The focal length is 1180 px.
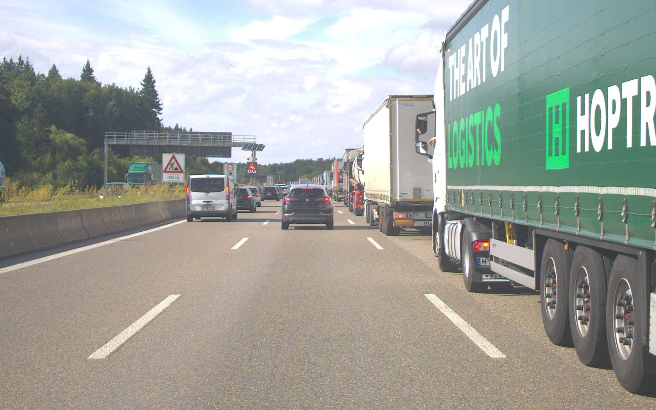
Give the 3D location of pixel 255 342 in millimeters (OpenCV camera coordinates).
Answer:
(-719, 1343, 11657)

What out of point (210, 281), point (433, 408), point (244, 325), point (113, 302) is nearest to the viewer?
point (433, 408)

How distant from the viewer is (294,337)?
11996 mm

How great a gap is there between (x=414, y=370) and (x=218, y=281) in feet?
30.8

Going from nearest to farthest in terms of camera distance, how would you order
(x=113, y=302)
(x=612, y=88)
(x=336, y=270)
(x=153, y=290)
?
(x=612, y=88)
(x=113, y=302)
(x=153, y=290)
(x=336, y=270)

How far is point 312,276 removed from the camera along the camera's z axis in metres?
19.9

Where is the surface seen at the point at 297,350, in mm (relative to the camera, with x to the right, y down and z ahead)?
(-284, 1352, 11061)

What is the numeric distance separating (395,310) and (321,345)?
3239mm

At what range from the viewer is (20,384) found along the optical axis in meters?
9.17

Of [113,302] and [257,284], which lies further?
[257,284]

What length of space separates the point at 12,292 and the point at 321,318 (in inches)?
216

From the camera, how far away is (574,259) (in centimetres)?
1066

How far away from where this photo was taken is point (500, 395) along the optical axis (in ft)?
28.5

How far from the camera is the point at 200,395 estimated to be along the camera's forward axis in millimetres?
8727

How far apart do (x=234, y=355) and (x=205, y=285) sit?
7.52m

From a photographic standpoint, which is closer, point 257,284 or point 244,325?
point 244,325

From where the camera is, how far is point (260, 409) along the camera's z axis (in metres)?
8.07

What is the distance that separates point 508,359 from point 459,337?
1.60 meters

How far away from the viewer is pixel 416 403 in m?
8.39

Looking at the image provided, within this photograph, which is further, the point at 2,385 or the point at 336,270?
the point at 336,270

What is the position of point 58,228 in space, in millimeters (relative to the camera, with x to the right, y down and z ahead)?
(-6918, 608, 30285)

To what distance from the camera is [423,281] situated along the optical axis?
62.5 ft

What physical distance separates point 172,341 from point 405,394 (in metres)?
3.59
